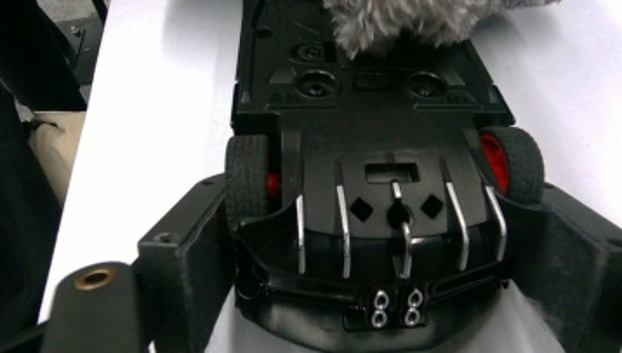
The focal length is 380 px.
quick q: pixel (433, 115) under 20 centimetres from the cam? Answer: Yes.
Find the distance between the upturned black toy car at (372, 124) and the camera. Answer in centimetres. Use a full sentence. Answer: The z-distance from the camera to the upturned black toy car at (372, 124) is 7.8 centimetres.
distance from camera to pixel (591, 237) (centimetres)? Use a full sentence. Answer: Looking through the camera, pixel (591, 237) is about 5.9 centimetres away.
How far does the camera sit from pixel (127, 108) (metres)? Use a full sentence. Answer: From the viewpoint of this photo, pixel (127, 108) is 0.147 metres away.
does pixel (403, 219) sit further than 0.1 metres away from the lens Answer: No.
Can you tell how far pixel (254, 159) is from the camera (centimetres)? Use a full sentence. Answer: Looking through the camera, pixel (254, 159) is about 7.4 centimetres away.
